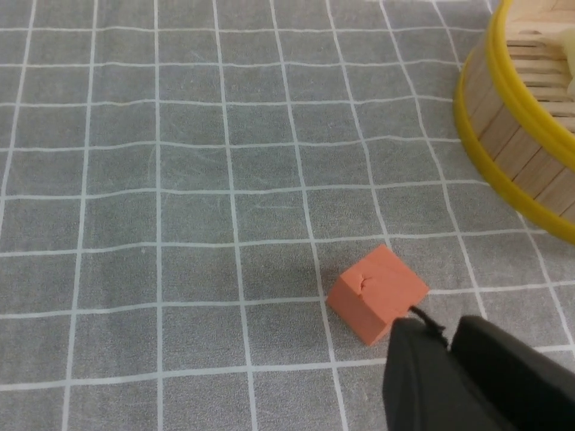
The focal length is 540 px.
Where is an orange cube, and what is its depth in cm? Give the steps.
Location: (378, 293)
Endpoints: (344, 321), (405, 265)
Size in the image = √((405 - 344)² + (321 - 265)²) = 83 px
Real size ≈ 4.6 cm
Distance = focal length × real size / size in the image = 540 × 4.6 / 83 = 29.9 cm
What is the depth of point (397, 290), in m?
0.28
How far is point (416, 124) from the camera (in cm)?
39.7
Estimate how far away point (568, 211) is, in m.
0.34
